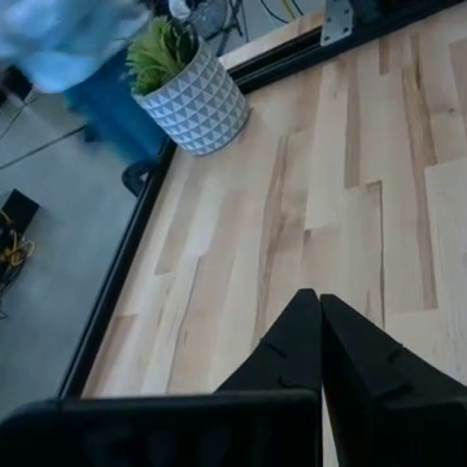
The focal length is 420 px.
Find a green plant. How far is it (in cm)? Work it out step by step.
Location: (165, 47)
Edges: (134, 77), (187, 24)
Size in the image = √((187 − 134)² + (77 − 24)²) = 75 px
Real size ≈ 10.6 cm
Distance = focal length × real size / size in the image = 420 × 10.6 / 75 = 59.4 cm
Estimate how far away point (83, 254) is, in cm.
251.5
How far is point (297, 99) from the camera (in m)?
0.614
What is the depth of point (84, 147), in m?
3.531
